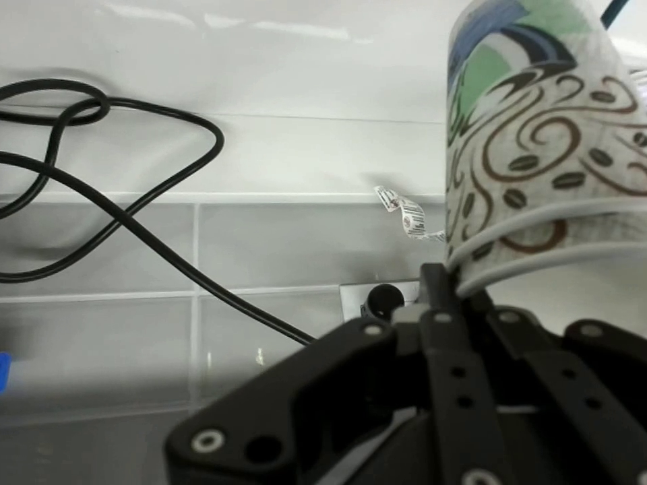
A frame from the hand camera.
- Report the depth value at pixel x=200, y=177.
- Approximately 52.9 centimetres.
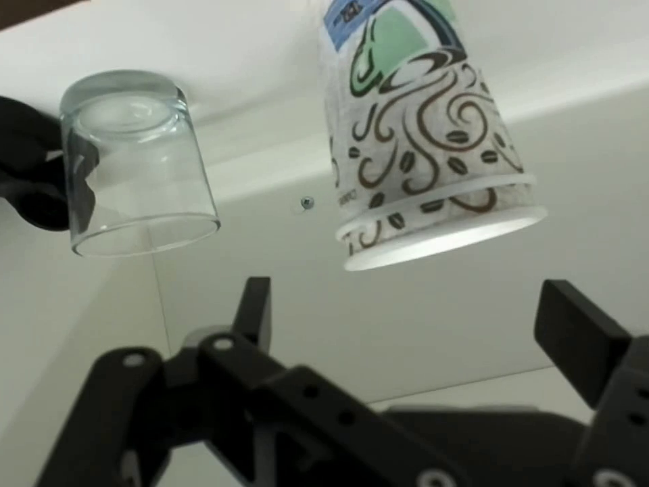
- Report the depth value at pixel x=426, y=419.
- Approximately 9.4 centimetres.
